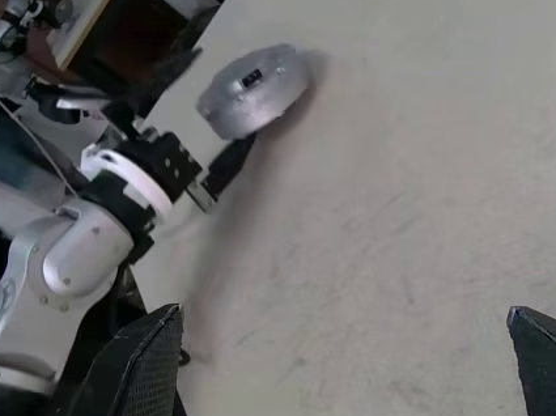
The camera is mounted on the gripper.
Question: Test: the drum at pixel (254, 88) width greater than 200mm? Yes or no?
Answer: no

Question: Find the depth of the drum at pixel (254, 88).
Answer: Roughly 15.3in.

